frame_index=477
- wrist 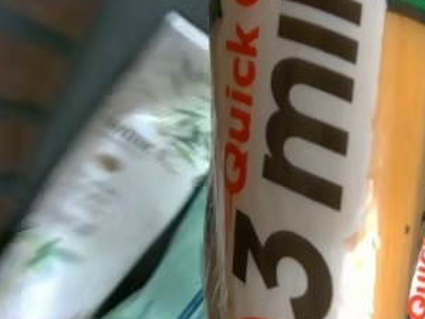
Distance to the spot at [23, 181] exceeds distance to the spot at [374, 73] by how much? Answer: 20.9 cm.
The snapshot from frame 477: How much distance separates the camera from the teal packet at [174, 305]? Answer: 24.0 cm.
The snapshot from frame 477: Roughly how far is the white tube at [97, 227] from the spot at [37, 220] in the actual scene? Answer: 2.6 cm.
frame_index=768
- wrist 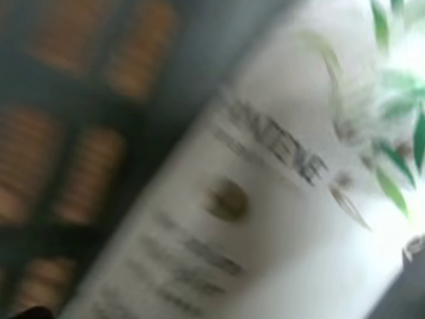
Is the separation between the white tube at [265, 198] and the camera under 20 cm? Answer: Yes.
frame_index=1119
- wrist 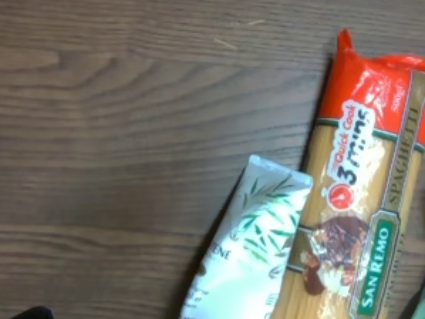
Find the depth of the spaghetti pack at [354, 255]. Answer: 30.3 cm.
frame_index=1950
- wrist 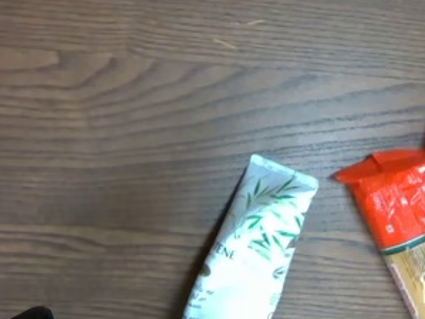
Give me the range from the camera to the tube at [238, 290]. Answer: 29.2 cm.
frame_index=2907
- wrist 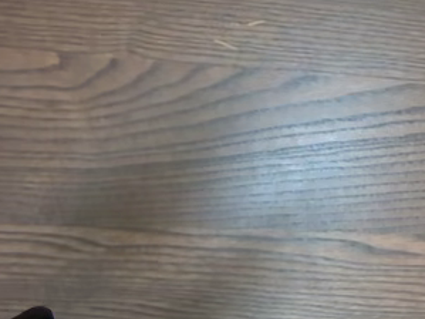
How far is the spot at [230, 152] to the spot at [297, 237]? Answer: 8.0 cm.
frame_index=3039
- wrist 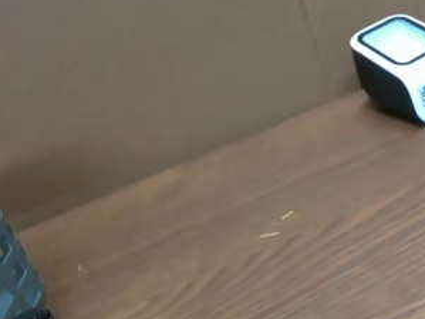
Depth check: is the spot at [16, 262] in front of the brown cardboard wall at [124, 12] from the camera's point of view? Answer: Yes.
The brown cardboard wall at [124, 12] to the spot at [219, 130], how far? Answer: 18.5 cm.
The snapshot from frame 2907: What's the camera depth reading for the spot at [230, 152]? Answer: 34.3 cm.
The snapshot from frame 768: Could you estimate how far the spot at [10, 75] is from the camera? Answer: 9.9 cm.
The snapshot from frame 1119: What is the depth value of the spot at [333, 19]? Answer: 35.1 cm.
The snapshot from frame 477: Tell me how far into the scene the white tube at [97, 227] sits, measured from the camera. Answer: 23.1 cm.
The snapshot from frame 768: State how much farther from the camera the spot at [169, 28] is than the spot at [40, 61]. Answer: 2.6 cm.
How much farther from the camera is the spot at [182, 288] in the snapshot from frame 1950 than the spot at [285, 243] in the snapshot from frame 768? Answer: 22.8 cm.
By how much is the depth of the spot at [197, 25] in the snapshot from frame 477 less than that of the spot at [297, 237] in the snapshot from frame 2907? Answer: 8.3 cm.
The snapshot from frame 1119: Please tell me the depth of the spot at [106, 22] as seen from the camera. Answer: 35.6 cm.
